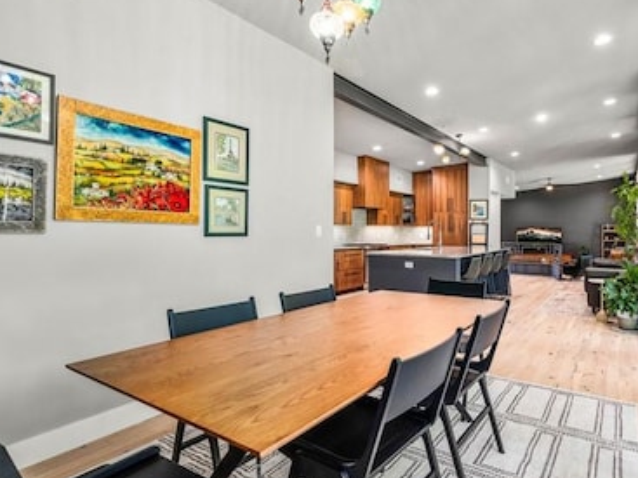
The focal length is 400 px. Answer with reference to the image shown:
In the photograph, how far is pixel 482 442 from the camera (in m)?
2.03

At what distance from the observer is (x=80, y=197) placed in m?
2.44

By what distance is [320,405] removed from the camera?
1046 millimetres

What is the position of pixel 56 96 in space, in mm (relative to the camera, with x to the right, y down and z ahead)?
(-1300, -734, 2341)

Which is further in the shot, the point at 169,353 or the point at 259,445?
the point at 169,353

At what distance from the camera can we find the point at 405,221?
31.6ft

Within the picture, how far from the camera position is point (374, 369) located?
1286 mm

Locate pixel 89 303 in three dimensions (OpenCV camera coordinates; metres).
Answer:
(-1.21, 0.35, 2.47)

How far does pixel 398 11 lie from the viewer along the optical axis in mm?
2870

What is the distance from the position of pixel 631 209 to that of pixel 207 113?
5.03 meters

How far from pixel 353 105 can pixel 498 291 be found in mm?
3730

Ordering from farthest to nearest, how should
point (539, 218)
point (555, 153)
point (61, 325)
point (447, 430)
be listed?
point (539, 218) → point (555, 153) → point (61, 325) → point (447, 430)

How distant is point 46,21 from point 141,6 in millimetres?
551

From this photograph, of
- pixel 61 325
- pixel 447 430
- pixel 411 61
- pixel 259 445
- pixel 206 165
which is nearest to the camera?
pixel 259 445

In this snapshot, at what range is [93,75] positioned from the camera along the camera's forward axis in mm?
2467

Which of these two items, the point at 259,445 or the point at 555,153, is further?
the point at 555,153

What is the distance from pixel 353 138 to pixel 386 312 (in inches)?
196

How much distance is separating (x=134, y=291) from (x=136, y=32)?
5.08ft

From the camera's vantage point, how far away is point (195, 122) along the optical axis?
2.91 meters

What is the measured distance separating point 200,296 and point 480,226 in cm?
684

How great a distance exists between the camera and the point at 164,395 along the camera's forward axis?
1.19m

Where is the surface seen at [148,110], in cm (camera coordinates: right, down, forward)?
(-100, -79, 269)

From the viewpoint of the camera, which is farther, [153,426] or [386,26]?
[386,26]
